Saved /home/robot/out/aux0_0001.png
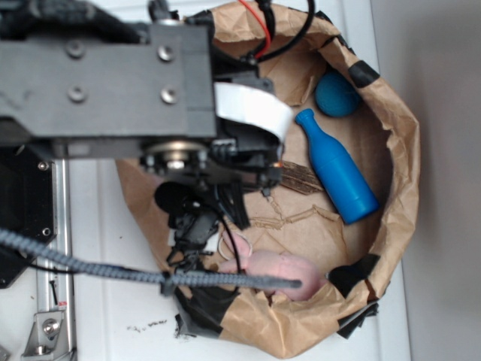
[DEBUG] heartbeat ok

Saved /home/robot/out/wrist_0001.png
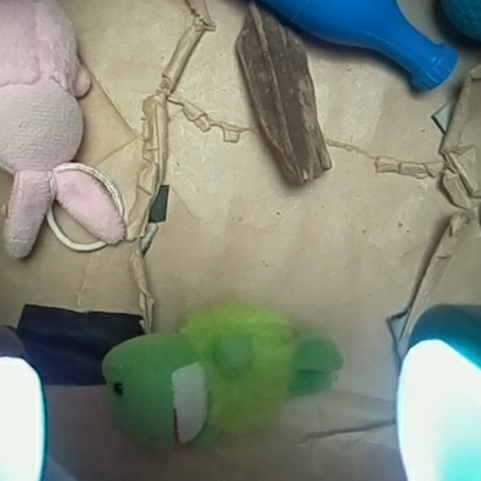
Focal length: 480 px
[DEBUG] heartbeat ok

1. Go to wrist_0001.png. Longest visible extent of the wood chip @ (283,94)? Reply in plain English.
That's around 6.6 centimeters.
